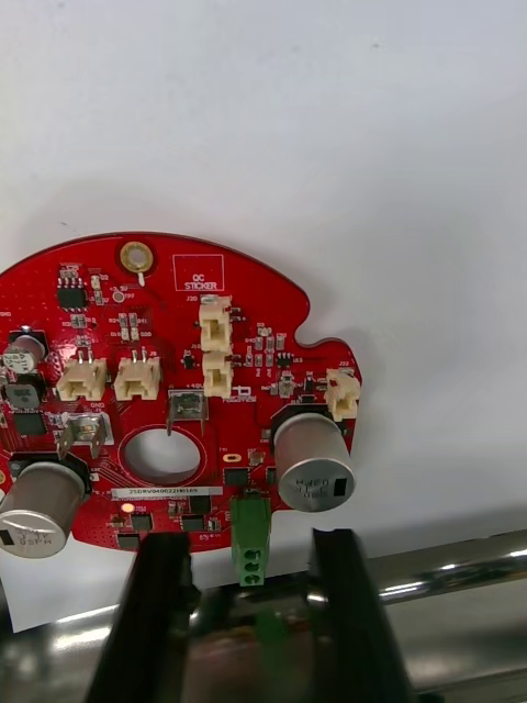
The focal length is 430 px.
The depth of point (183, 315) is 8.5 cm.
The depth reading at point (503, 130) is 9.2 cm.
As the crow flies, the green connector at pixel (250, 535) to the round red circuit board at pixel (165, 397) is 4.1 cm.
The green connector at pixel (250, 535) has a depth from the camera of 10.4 cm.
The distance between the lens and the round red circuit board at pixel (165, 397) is 9.3 cm.
